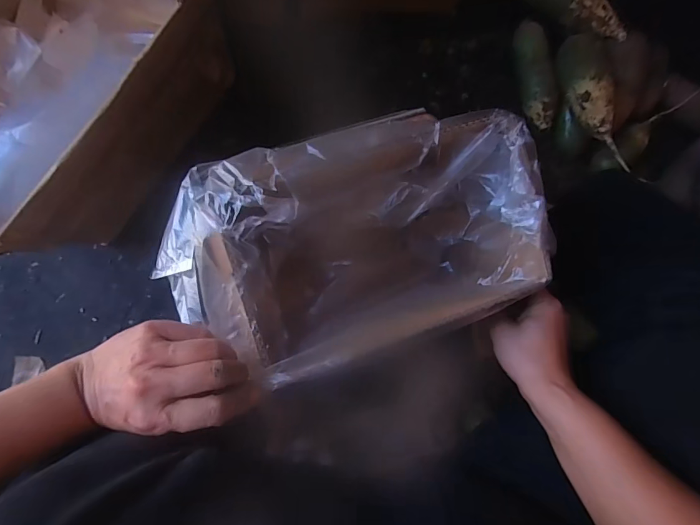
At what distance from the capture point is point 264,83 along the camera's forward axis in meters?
0.637

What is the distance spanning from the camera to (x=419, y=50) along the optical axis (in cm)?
66.4

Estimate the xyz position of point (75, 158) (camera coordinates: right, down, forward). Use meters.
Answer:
(-0.256, -0.097, 0.375)

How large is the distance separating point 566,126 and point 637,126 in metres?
0.133

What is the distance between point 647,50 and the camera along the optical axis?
0.653 metres

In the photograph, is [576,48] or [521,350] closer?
[521,350]

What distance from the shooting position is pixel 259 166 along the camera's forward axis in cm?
27.6

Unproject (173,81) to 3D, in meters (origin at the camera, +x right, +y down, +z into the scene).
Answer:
(-0.189, -0.194, 0.431)

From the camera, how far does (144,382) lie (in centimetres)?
24.8

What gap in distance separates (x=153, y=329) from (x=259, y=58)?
0.490 meters

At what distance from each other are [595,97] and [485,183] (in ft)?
1.368

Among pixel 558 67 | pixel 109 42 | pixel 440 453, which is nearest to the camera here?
pixel 440 453

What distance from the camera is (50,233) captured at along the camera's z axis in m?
0.422

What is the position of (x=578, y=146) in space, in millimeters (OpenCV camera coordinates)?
(401, -203, 708)

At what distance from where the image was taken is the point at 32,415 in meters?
0.264

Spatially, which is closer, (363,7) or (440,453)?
(440,453)

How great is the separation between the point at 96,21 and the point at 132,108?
6.09 inches

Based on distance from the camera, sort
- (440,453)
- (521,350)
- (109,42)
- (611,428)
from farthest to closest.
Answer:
(109,42)
(440,453)
(521,350)
(611,428)

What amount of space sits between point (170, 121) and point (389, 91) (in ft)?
1.192

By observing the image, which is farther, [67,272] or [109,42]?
[67,272]

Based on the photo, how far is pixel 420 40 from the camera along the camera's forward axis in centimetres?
65.9

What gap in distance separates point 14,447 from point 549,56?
82.6cm

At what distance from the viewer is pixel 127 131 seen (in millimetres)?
422
